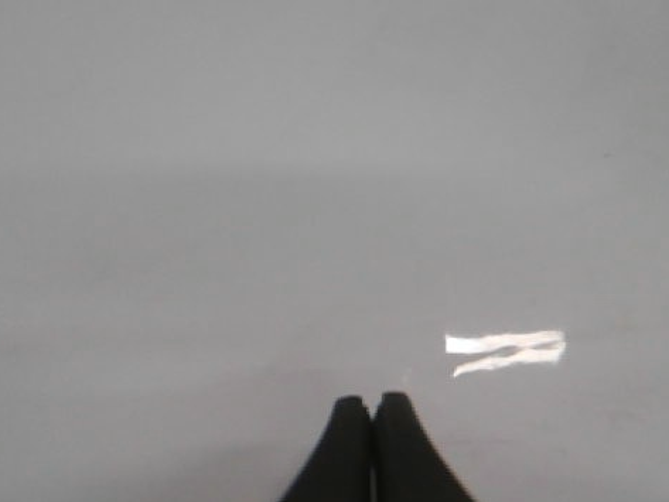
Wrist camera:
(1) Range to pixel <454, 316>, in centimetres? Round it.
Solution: 15 cm
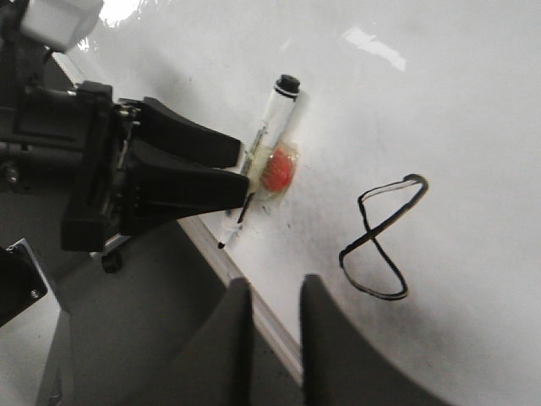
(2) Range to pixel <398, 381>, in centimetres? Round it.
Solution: 7 cm
